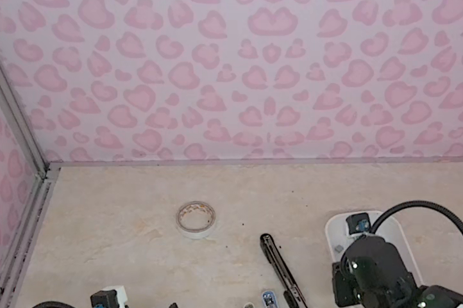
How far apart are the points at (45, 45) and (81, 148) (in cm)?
29.3
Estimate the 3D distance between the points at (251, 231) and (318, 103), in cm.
34.4
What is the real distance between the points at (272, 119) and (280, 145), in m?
0.09
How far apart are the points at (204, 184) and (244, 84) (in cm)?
26.3
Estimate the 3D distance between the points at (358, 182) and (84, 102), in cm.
68.8
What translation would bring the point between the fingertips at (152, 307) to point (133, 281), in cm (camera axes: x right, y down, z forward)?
-8.0, -1.1, 20.5
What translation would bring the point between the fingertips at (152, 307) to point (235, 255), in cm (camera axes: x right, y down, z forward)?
13.8, -6.4, 23.3
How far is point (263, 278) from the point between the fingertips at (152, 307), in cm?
28.1
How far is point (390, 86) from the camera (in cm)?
110.3
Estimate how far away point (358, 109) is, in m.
1.15
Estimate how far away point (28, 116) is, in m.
1.16
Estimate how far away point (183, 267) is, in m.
1.04
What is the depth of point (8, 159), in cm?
113.7
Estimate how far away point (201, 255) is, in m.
1.06
